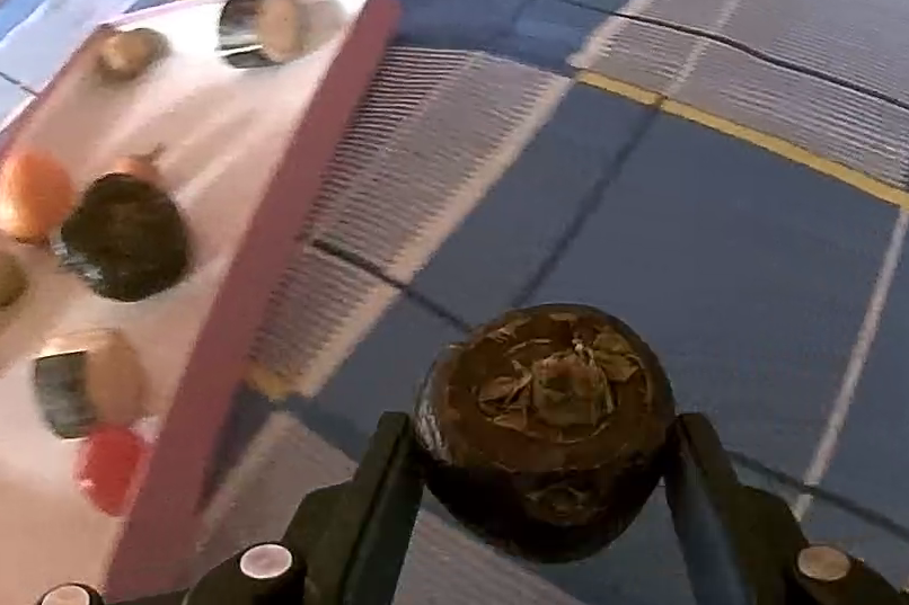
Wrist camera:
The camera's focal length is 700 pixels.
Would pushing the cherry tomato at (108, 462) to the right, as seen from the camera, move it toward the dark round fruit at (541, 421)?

Yes

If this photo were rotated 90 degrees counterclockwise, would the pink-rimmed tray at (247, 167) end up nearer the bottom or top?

Bottom

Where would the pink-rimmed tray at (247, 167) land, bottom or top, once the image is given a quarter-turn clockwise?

Top

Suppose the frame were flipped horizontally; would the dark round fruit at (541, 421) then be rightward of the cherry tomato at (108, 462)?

No

